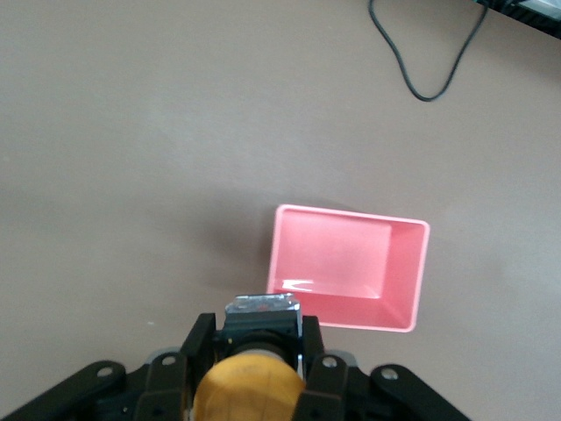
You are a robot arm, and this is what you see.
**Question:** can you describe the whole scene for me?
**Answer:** an empty pink rectangular tray sits on a greyish beige surface. a black gripper with a rounded yellow part reaches in from the bottom. a dark cable loops down from the top, next to part of a black object in the top right corner.

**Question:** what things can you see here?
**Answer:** a pink tray, a dark cable, part of a black object in the corner, and a black gripper with a rounded yellow part.

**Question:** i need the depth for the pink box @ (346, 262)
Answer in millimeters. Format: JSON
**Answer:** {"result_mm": 385}

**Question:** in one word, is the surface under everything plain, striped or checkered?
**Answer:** plain

